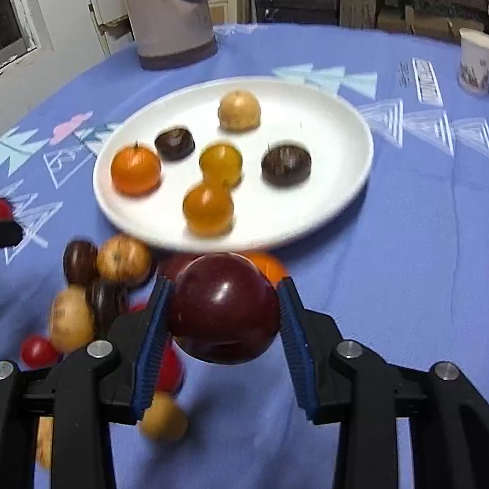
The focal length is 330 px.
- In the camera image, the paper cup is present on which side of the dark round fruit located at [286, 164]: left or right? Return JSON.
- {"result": "right"}
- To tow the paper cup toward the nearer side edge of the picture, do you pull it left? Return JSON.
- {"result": "no"}
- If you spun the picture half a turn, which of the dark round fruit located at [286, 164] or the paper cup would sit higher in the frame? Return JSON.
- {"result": "the dark round fruit"}
